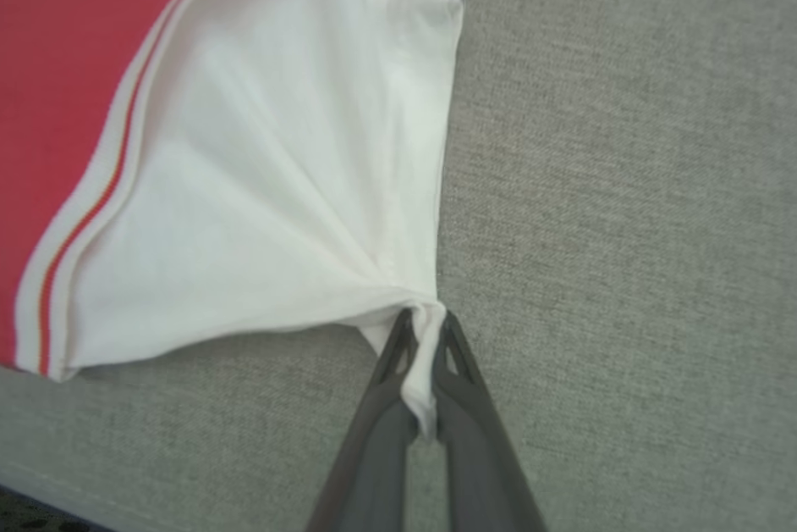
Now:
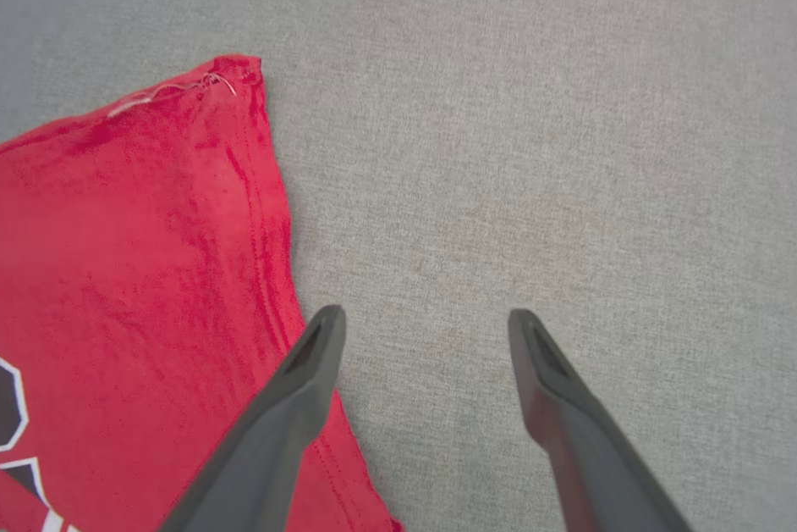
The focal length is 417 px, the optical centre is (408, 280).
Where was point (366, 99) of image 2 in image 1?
out of view
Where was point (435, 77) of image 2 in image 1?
out of view
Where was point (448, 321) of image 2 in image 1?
[652, 20]
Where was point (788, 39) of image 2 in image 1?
out of view
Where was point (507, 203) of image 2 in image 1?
out of view
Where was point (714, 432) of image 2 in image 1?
out of view
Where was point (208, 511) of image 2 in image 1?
on the gripper
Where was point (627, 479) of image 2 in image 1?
on the gripper
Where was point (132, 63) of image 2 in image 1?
out of view
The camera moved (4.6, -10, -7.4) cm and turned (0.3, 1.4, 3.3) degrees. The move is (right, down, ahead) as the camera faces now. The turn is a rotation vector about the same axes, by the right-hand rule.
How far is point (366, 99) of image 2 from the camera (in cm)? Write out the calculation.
Match in image 1: out of view, so can't triangulate
Depth by eye: about 22.3 cm
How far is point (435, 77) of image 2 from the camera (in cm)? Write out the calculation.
Match in image 1: out of view, so can't triangulate
Depth by eye: about 22.8 cm
